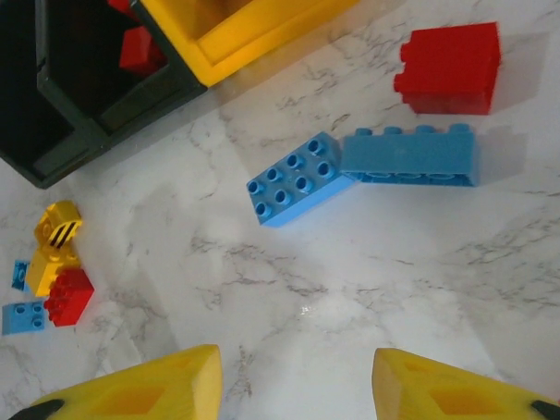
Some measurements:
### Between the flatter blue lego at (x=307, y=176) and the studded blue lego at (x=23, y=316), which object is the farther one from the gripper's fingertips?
The studded blue lego.

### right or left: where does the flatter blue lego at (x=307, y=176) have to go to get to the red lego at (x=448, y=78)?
Right.

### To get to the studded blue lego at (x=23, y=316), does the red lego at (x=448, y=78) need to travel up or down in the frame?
Down.

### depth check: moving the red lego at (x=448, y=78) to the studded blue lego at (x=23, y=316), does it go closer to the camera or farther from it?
Farther.

